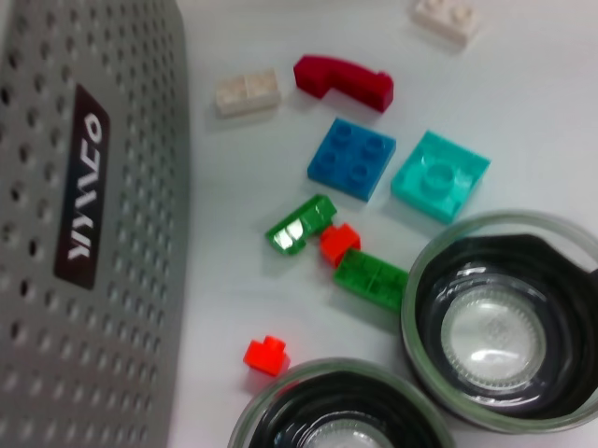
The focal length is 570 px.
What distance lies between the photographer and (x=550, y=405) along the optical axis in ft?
0.674

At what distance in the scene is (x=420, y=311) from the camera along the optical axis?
0.219m

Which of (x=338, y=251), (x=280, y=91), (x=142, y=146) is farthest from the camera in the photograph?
(x=280, y=91)

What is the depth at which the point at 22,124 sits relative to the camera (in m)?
0.136

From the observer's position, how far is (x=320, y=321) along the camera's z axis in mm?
241

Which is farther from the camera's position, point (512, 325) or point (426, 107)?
point (426, 107)

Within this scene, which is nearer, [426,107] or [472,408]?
[472,408]

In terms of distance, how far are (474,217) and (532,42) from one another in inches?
4.78

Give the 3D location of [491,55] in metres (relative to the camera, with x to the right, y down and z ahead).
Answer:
(0.095, -0.083, 0.276)

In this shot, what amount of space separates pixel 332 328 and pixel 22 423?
5.25 inches

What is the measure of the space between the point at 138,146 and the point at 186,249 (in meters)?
0.062

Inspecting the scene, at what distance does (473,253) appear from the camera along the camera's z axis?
0.221m

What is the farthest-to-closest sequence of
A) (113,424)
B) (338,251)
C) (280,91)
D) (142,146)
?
(280,91)
(338,251)
(142,146)
(113,424)

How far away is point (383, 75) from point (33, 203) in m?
0.177

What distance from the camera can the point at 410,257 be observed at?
0.247 m

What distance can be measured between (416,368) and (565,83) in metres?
0.161

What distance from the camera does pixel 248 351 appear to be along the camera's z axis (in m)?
0.232

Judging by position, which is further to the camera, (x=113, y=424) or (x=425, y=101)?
(x=425, y=101)

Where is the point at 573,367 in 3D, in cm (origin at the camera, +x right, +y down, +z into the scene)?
(10.2, 5.1, 21.0)

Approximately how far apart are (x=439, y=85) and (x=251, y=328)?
14.5 cm

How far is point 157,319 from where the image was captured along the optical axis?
8.30 inches

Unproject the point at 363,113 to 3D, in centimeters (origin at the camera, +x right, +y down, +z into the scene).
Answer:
(3.4, -5.5, 27.5)

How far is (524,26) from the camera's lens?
0.279 m
